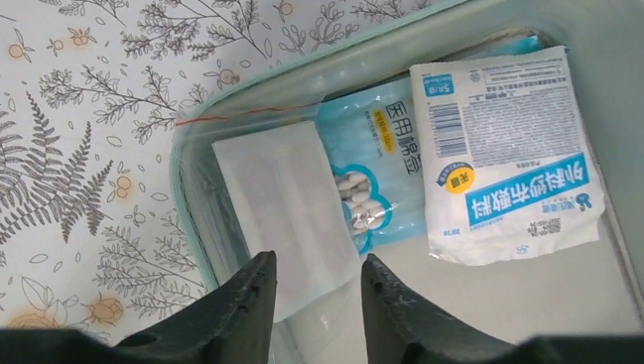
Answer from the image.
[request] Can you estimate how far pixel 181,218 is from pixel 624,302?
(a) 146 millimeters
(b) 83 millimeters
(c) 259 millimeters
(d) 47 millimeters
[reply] c
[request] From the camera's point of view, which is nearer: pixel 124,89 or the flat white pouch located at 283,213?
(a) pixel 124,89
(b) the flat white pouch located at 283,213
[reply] b
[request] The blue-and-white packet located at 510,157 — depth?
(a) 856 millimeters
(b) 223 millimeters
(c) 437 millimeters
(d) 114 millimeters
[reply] b
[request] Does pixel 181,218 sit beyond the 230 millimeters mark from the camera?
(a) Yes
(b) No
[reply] b
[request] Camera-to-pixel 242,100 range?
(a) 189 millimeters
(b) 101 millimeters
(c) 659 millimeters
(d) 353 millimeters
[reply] a
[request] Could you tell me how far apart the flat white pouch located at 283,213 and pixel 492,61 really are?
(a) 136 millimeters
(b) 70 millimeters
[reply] a
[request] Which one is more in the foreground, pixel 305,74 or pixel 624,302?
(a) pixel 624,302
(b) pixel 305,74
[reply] b
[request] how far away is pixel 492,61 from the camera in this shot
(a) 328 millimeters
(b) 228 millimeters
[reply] b
